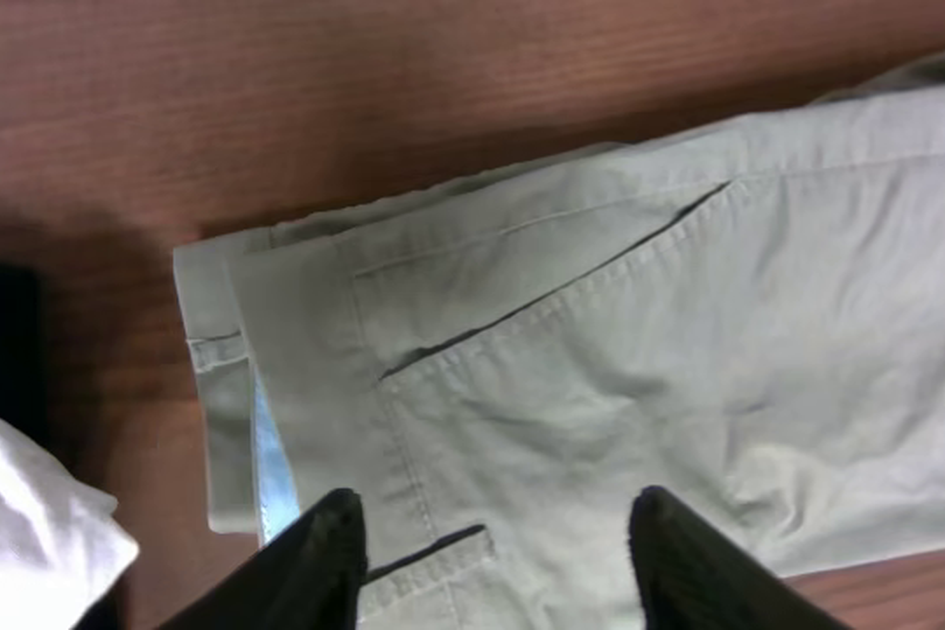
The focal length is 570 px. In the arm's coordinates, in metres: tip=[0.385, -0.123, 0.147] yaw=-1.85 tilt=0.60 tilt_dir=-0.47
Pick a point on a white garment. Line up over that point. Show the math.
White garment: at (34, 548)
Where the gripper would land: (455, 447)
Error right in the image ≈ -0.096 m
Error up in the image ≈ -0.014 m
Image right, in the arm's axes = (cos(yaw), sin(yaw)) = (cos(-1.85), sin(-1.85)) = (-0.276, -0.961)
Image up, in the arm's axes = (-sin(yaw), cos(yaw)) = (0.961, -0.276)
Move = error right × image right + error up × image up = -0.096 × (-0.276, -0.961) + (-0.014) × (0.961, -0.276) = (0.013, 0.096) m
Goal = tip + move = (0.385, -0.123) + (0.013, 0.096) = (0.398, -0.027) m
Length of the move = √(0.013² + 0.096²) = 0.097 m
Lined up before moving (within 0.02 m)? 0.097 ≥ 0.02, so no
